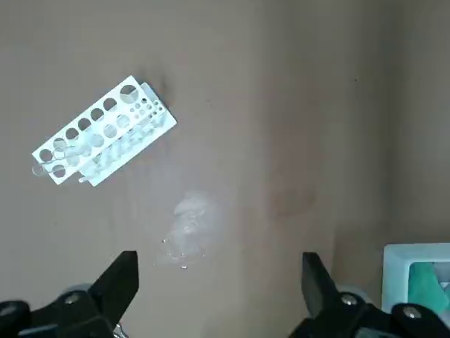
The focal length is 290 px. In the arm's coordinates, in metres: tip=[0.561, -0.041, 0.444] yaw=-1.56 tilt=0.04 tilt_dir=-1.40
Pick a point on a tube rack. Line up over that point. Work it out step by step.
Tube rack: at (102, 131)
Going straight down, the gripper lands at: (229, 162)
Gap right in the image: about -0.214 m
Gap up in the image: about 0.066 m
Image right, in the arm's axes = (cos(yaw), sin(yaw)) = (cos(-1.56), sin(-1.56)) = (0.011, -1.000)
Image up, in the arm's axes = (-sin(yaw), cos(yaw)) = (1.000, 0.011)
Move = gap right * image right + gap up * image up = -0.214 * (0.011, -1.000) + 0.066 * (1.000, 0.011) = (0.064, 0.215) m
Target = tip + move = (0.561, -0.041) + (0.064, 0.215) = (0.625, 0.174) m
Length of the move = sqrt(0.064^2 + 0.215^2) = 0.224 m
Lined up already (within 0.02 m)? 0.224 >= 0.02, so no
